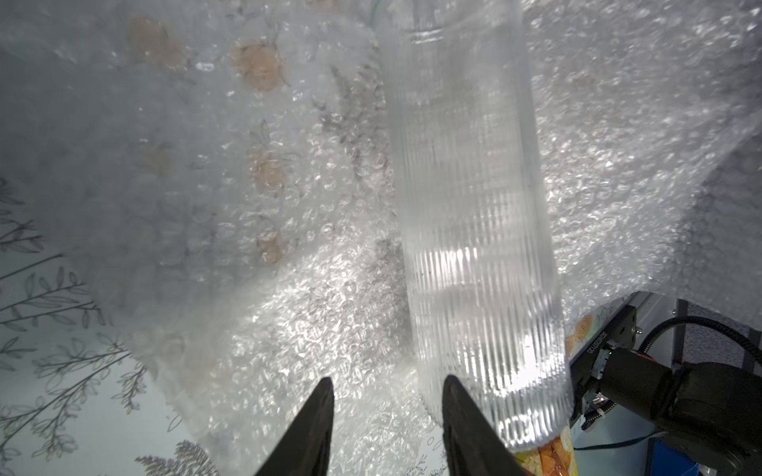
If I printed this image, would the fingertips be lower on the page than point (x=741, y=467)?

No.

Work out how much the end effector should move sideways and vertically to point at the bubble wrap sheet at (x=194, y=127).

8.0 cm to the left, 7.6 cm up.

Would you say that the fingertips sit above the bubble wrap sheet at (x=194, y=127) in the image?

No.

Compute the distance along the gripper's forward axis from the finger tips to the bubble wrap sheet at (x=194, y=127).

About 5.7 cm.

